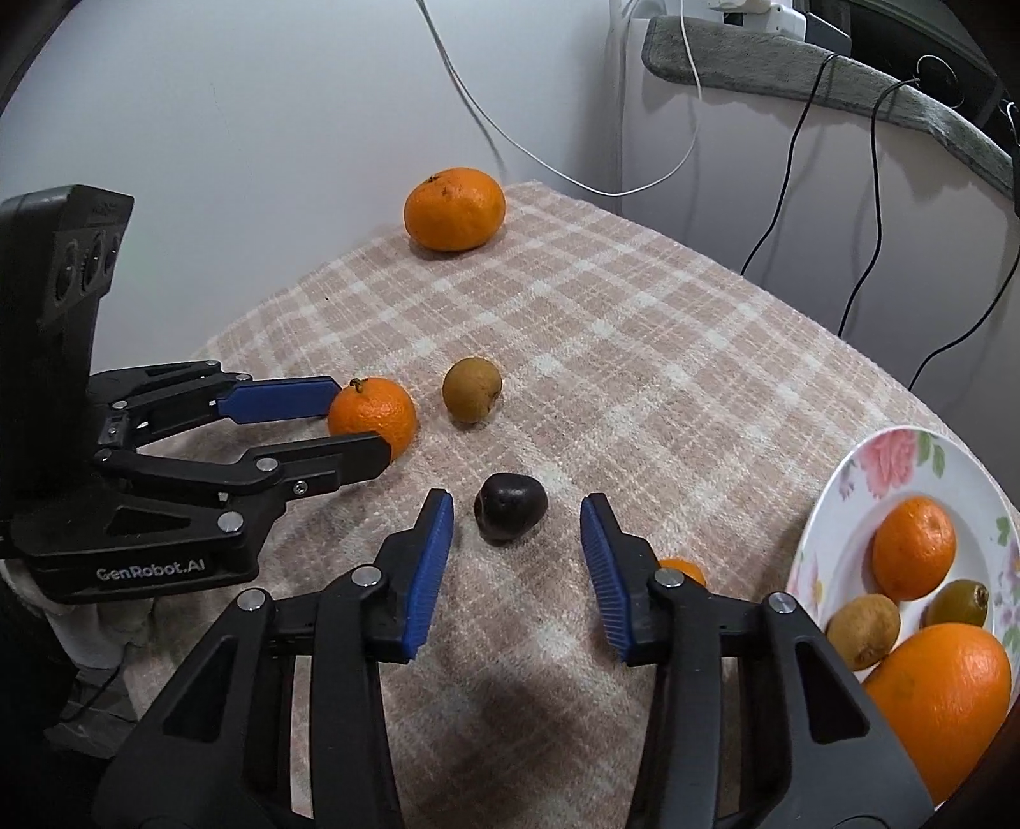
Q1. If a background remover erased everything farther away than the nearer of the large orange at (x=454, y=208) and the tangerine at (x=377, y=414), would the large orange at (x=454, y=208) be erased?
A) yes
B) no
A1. A)

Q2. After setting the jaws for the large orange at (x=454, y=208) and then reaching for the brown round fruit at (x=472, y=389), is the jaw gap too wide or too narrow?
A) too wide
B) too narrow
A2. A)

